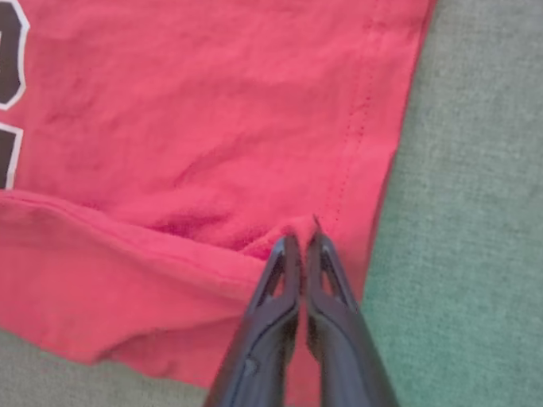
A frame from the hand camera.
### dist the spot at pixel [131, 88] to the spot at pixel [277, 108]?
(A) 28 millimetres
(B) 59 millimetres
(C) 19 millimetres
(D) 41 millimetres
(B)

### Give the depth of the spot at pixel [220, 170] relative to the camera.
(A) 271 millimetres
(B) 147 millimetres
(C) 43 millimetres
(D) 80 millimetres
(B)

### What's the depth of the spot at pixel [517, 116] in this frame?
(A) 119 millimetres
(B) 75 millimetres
(A)

